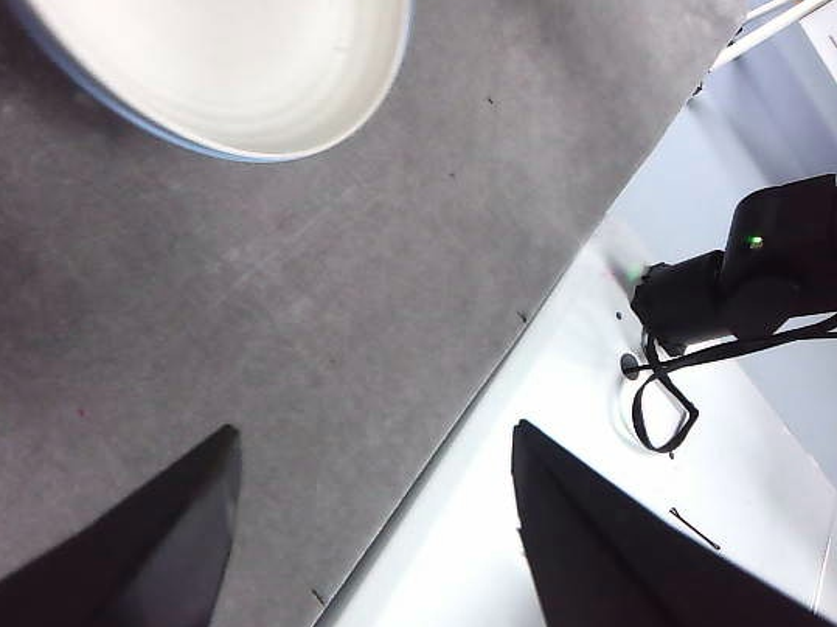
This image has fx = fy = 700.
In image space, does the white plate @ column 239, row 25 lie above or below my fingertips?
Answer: Above
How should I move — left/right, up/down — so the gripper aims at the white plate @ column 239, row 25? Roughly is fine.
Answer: Left by 0.07 meters; up by 0.06 meters
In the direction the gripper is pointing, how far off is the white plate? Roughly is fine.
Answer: Approximately 0.24 meters
